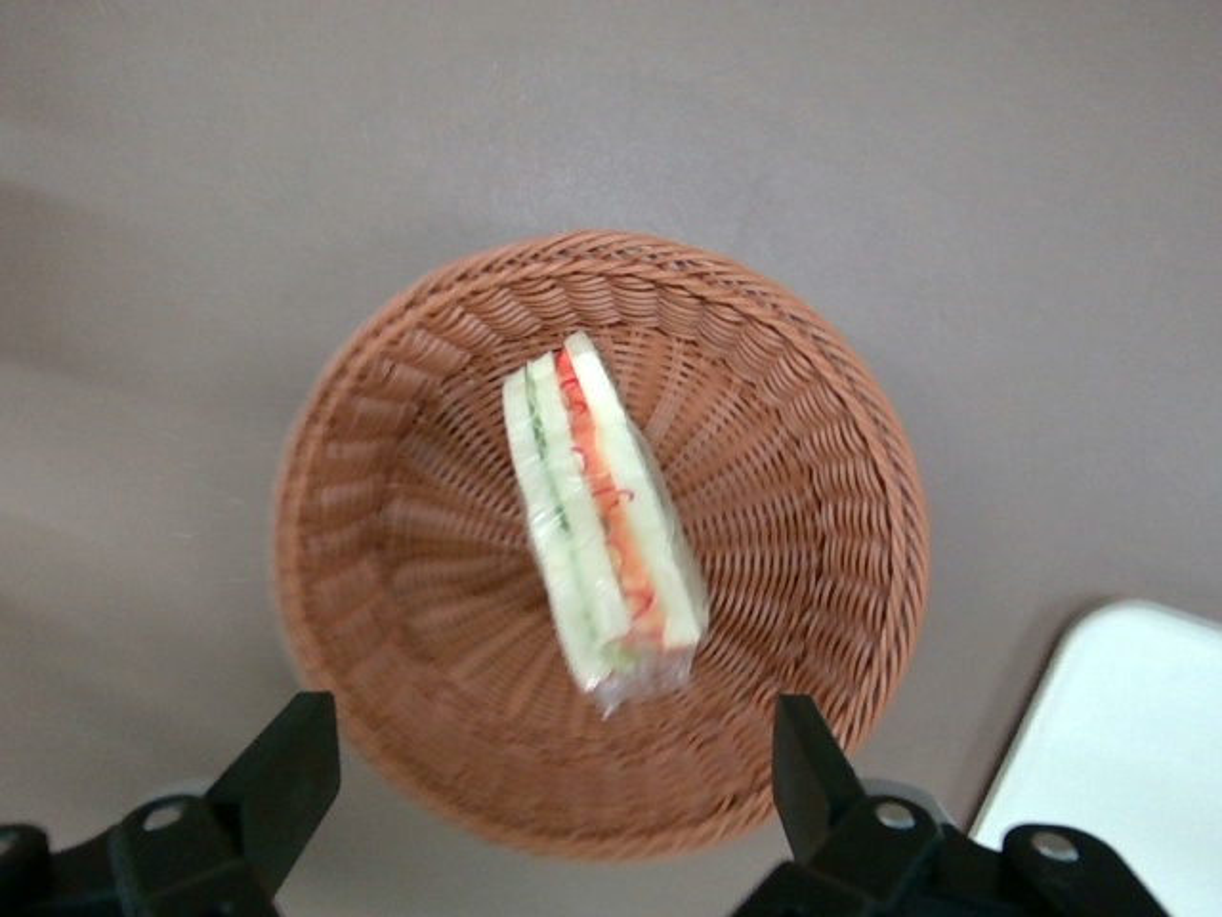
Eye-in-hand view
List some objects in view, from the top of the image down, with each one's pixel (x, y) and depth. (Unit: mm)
1. brown wicker basket: [409, 587], 378 mm
2. wrapped sandwich: [629, 602], 259 mm
3. white tray: [1119, 742], 394 mm

